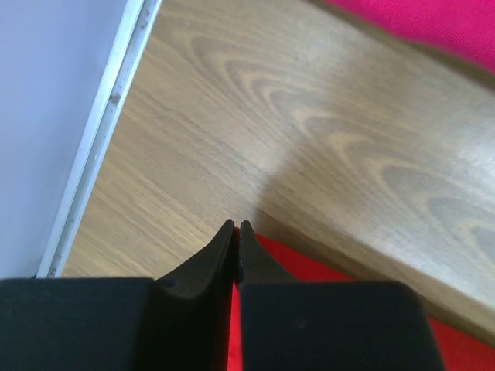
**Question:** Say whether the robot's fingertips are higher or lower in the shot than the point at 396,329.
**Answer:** higher

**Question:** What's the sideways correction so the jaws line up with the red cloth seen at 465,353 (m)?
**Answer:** 0.115 meters to the right

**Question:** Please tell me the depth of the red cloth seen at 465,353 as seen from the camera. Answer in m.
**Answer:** 0.152 meters

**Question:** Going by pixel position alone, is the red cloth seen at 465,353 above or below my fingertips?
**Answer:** below

